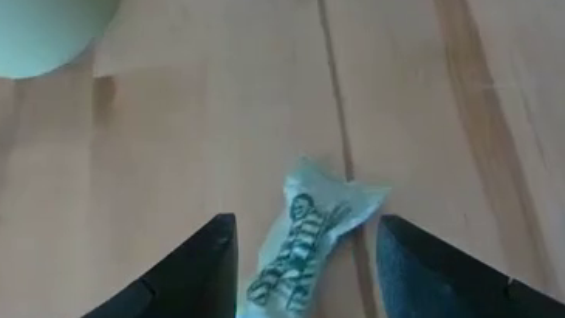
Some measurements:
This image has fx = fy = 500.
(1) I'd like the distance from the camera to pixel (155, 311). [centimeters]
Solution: Approx. 6.5 centimeters
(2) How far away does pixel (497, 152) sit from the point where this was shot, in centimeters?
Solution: Approx. 13.7 centimeters
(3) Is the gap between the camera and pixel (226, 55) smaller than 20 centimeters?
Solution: Yes
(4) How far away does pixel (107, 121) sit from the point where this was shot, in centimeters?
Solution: Approx. 17.1 centimeters
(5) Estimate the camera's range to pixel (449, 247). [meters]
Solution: Approx. 0.090 meters
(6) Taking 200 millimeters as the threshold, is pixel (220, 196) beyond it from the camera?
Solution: No
